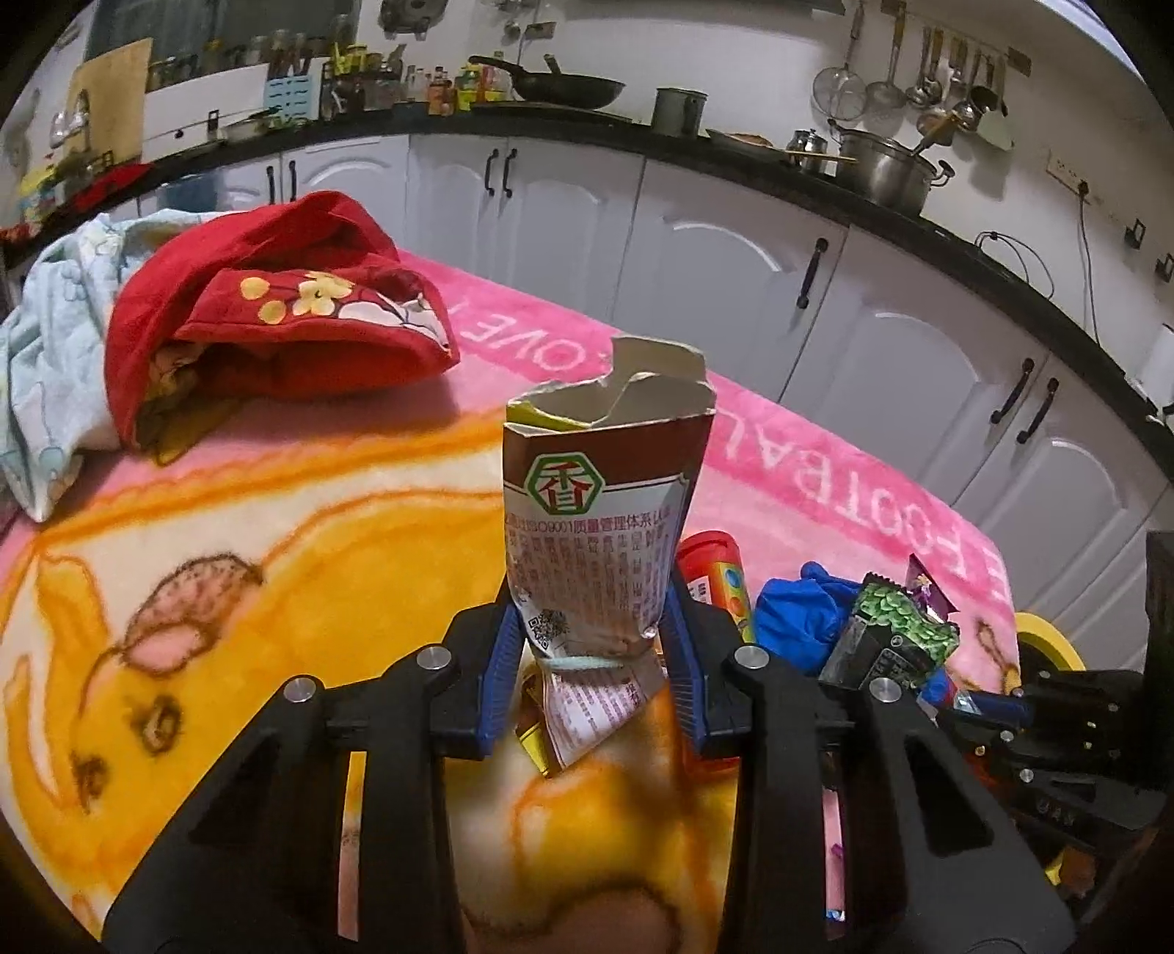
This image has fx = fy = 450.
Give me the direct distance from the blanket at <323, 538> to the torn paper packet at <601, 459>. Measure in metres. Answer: 0.153
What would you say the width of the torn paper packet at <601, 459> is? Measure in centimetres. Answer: 3.5
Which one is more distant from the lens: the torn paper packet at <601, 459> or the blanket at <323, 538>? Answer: blanket
